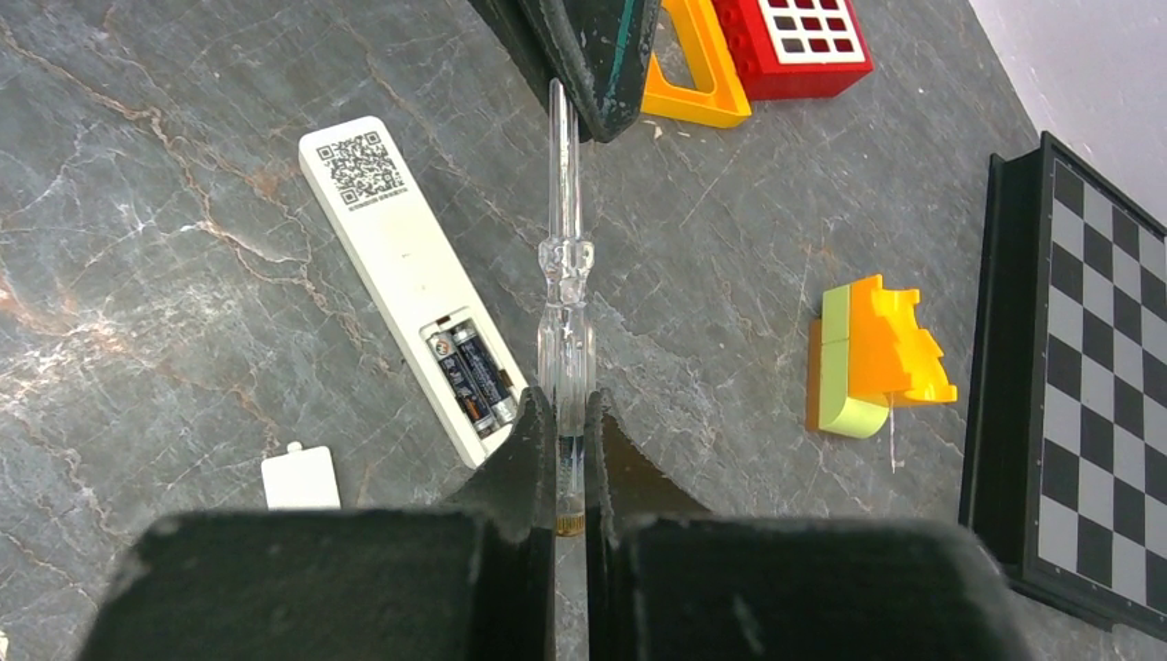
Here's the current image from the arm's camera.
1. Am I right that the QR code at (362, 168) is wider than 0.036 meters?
No.
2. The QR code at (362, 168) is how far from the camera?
0.236 meters.
